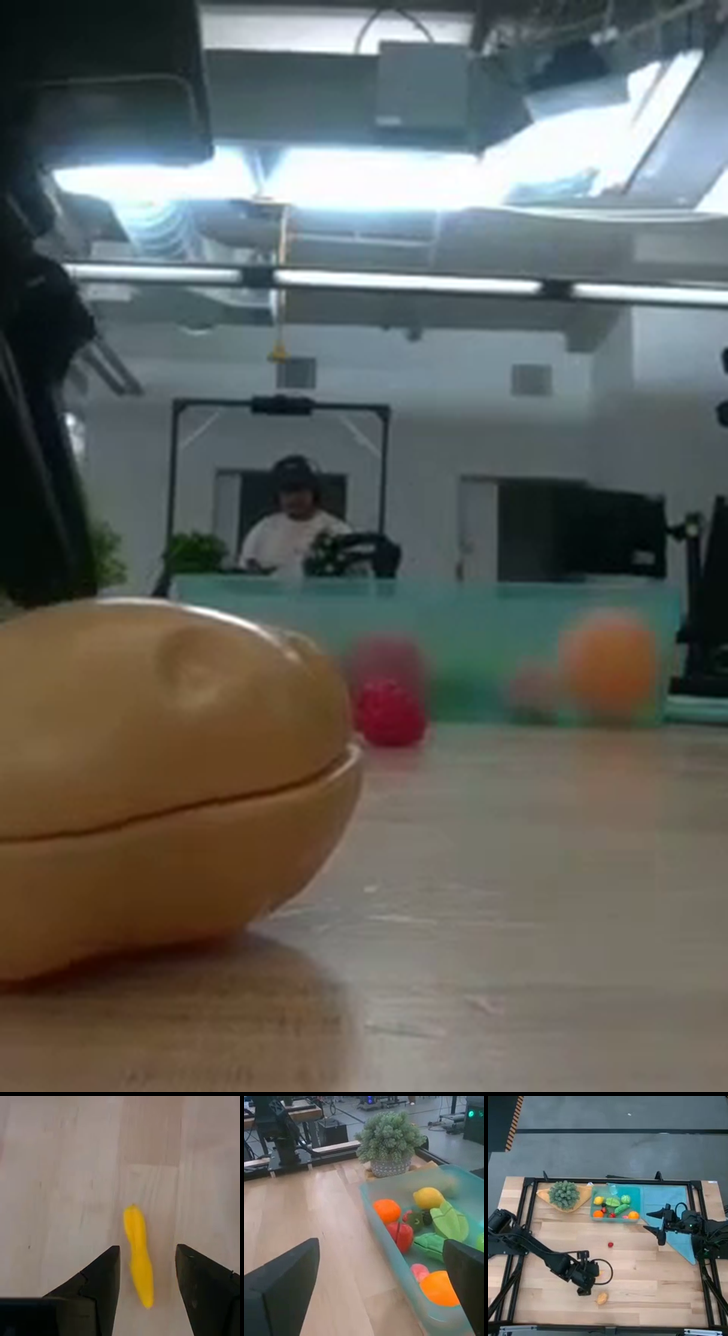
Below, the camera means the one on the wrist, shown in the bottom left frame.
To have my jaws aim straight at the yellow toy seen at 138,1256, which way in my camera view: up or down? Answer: down
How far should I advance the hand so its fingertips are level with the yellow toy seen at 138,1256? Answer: ~3.2 centimeters
